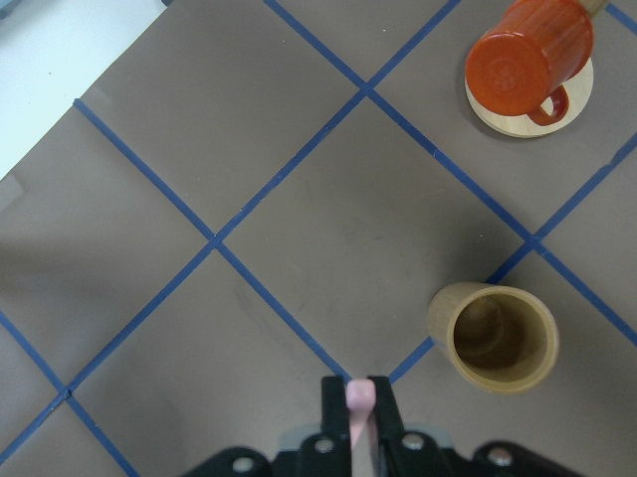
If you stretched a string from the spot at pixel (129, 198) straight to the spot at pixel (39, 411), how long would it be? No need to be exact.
~26 cm
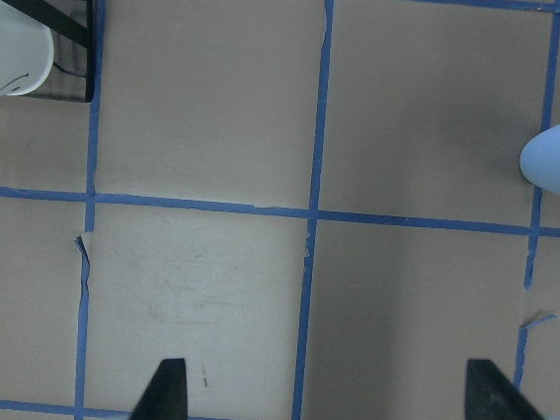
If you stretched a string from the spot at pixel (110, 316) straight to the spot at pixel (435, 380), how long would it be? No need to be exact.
~37 cm
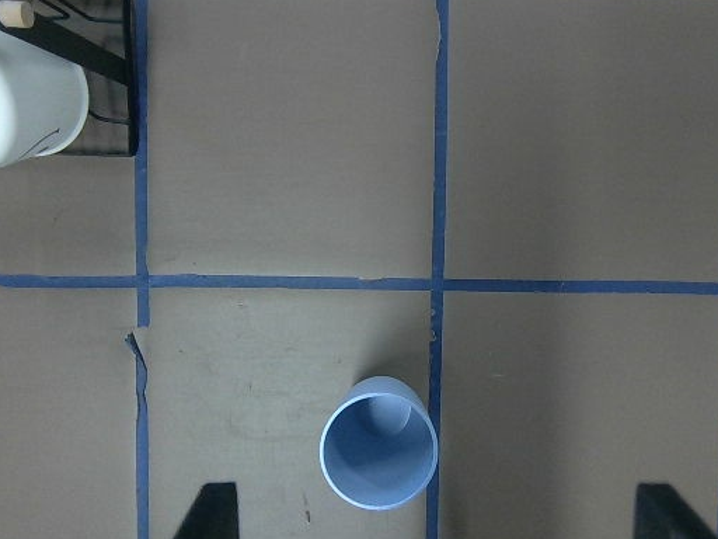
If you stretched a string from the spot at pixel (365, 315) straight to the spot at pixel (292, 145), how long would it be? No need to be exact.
~15 cm
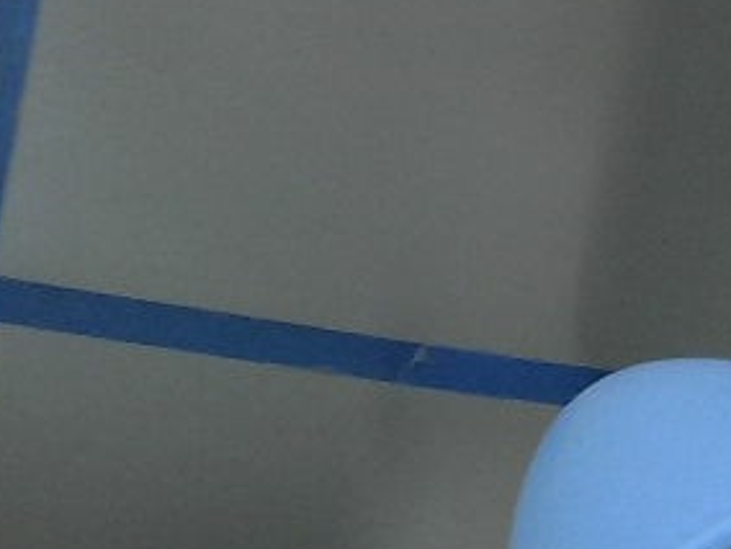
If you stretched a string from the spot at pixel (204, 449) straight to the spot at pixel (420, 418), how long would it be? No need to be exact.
~5 cm
